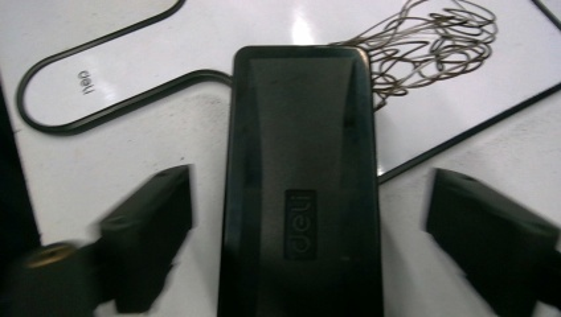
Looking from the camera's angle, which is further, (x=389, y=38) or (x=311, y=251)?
(x=389, y=38)

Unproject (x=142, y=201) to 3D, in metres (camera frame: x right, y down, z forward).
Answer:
(-0.034, 0.011, 0.071)

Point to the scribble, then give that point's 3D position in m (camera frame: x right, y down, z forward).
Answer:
(430, 46), at (0.075, -0.055, 0.142)

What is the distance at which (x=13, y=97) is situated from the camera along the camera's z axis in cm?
13.7

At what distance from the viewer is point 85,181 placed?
126 millimetres

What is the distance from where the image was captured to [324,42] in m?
0.143

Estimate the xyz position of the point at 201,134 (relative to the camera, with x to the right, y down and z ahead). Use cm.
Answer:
(-3.6, -1.1, 13.2)

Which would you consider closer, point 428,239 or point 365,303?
point 365,303

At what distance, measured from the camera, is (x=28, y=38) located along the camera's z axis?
0.485 ft

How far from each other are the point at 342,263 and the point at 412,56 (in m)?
0.109

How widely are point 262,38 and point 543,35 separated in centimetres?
14.1

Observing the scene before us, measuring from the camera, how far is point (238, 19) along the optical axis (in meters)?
0.148

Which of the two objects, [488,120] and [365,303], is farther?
[488,120]

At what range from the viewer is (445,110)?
131 mm

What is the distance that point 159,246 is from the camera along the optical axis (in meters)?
0.069

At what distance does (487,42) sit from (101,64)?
0.629 feet

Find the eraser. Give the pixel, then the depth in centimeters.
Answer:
(301, 178), 9.2 centimeters

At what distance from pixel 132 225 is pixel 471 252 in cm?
8.1

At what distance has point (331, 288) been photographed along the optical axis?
3.28 inches
